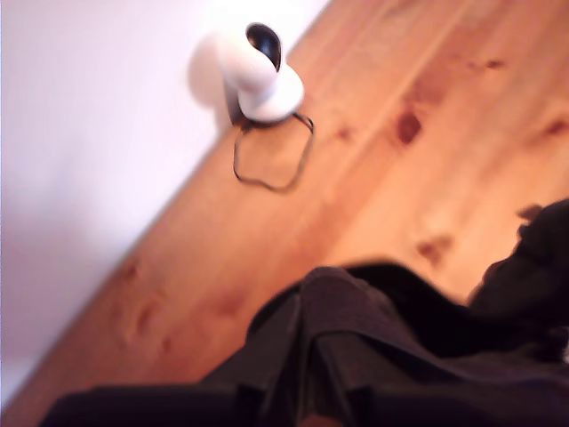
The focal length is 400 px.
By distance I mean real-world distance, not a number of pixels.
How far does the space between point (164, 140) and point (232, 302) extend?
0.22m

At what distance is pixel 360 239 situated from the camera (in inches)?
16.37

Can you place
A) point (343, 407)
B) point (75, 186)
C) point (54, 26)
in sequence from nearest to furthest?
point (343, 407) < point (54, 26) < point (75, 186)

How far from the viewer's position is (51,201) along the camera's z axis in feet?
1.42

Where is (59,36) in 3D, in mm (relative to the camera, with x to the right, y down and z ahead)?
(-214, -170, 367)

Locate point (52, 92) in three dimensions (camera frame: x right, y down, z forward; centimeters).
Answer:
(-23.0, -12.4, 38.6)

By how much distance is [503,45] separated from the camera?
17.61 inches

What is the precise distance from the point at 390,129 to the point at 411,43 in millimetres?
128

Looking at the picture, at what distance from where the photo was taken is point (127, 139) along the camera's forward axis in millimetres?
464

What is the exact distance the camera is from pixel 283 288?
42.8cm

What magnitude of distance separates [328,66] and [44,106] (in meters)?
0.34

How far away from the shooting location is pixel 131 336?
18.89 inches

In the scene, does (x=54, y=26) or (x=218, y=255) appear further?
(x=218, y=255)

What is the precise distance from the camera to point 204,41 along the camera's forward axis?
480 mm

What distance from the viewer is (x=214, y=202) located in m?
0.52

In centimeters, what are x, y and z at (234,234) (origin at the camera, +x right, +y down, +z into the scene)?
(-7.3, 1.5, 48.3)

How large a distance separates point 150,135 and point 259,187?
142 mm

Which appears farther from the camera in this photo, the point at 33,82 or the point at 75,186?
the point at 75,186

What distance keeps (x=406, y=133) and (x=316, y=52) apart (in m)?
0.20

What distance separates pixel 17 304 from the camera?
45.7 centimetres

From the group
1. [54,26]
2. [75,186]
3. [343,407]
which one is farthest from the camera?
[75,186]

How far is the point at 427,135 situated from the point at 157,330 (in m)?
0.38
